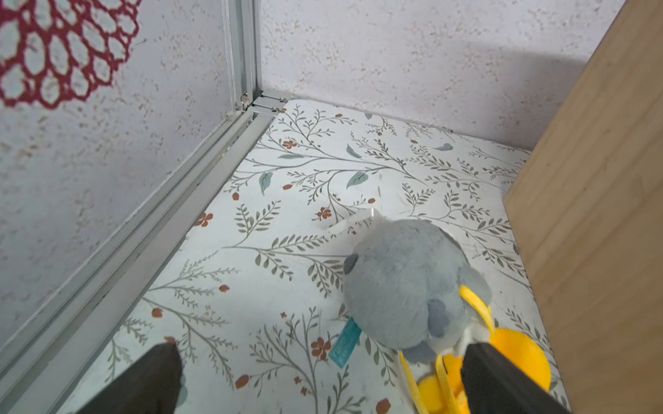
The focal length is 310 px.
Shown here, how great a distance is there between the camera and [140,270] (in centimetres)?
24.9

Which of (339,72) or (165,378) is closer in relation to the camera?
(165,378)

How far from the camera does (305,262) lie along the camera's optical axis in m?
0.251

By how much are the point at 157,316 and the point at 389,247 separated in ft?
0.525

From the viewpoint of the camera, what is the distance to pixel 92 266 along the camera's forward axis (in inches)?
10.18

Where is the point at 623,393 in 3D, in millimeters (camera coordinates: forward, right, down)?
(172, 155, 92)

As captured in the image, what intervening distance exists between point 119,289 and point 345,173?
22.1cm

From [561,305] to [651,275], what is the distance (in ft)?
0.236

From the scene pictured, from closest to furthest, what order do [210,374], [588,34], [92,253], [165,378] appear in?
[165,378], [210,374], [92,253], [588,34]

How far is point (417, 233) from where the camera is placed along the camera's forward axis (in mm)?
198

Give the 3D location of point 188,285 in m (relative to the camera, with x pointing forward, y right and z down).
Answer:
(0.230, -0.104, 0.053)

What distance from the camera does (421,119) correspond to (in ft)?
1.504

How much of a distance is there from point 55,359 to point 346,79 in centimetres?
41.3

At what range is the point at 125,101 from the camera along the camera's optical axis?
0.268 metres

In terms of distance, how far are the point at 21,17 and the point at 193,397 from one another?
0.780 ft

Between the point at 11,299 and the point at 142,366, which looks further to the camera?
the point at 11,299

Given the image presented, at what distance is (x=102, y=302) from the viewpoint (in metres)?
0.232

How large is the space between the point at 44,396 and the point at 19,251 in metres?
0.097

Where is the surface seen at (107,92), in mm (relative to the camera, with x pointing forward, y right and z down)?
(250, -185, -89)

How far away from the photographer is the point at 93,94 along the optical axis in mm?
239

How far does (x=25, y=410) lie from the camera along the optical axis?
18.7 cm

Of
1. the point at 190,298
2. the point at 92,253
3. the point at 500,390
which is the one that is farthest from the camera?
the point at 92,253

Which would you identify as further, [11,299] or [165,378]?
[11,299]
